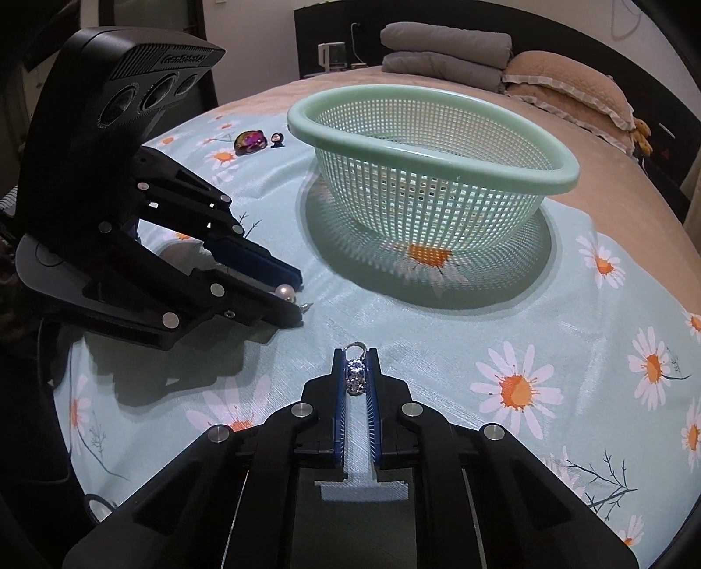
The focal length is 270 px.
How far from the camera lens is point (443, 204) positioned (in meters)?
0.117

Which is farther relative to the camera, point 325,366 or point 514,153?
point 514,153

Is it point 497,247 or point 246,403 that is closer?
point 246,403

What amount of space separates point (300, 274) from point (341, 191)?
55 millimetres

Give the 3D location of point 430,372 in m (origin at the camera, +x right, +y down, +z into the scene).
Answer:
(0.038, 0.038, 0.118)

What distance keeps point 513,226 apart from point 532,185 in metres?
0.051

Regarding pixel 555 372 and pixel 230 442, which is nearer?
pixel 230 442

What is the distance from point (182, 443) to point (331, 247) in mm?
143

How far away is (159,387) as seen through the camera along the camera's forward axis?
0.357 feet

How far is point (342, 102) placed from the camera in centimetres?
19.6

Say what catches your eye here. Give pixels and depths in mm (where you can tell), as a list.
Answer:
- purple iridescent brooch [251, 142]: 289 mm
- sparkly silver ring earring [355, 373]
- pale green mesh basket [430, 144]
- pearl earring [286, 291]

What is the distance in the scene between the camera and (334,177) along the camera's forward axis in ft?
0.468

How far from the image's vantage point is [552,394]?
0.102 metres

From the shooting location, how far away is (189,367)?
0.383 feet

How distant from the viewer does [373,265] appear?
162 mm

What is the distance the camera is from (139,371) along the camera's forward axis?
0.374ft

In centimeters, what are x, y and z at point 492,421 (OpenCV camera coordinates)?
(6.5, 5.9, 10.0)

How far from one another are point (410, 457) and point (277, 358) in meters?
0.078
